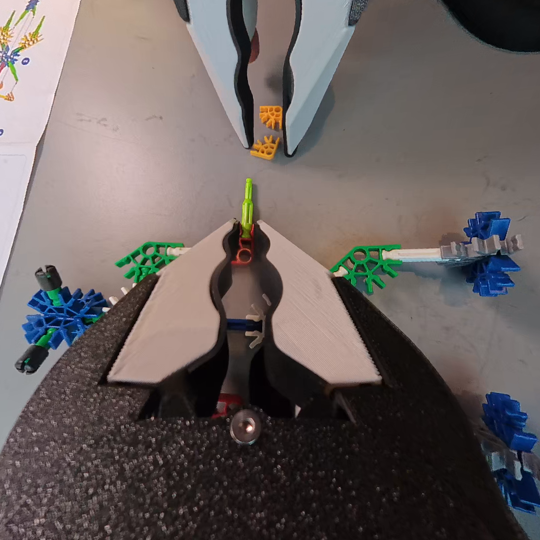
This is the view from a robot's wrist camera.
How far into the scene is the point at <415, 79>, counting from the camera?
I'd say 168 mm.
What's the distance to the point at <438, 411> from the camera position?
Around 64 mm.
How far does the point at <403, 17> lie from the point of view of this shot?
About 175 mm from the camera.
